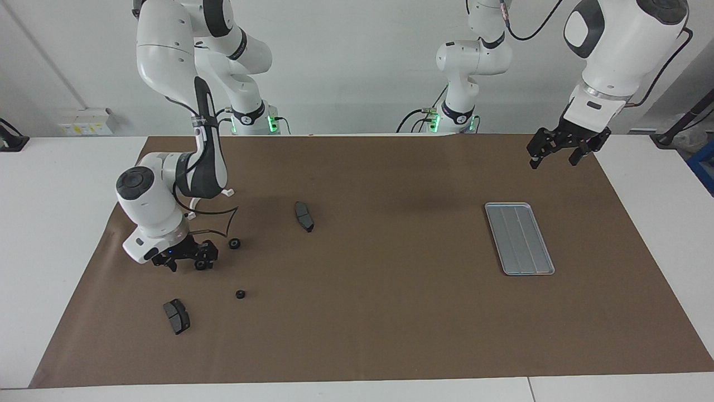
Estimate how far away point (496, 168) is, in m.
1.163
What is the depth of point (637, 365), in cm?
81.6
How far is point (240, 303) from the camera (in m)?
0.878
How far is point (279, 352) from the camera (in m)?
0.813
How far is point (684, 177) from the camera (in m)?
1.169
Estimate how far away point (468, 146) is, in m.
1.212
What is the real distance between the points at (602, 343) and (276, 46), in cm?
165.4
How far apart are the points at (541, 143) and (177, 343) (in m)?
0.930
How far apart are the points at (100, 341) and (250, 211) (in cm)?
47.7
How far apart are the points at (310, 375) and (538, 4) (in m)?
1.709
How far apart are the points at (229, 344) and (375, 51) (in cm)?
141.4
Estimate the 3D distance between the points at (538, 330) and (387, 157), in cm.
68.1
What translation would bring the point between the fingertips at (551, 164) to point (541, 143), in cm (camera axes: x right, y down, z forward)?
-6.4, -3.4, -7.7
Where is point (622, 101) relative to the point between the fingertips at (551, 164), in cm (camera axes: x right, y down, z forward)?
0.7, -8.3, -19.2
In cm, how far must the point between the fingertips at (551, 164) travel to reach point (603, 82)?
22.9
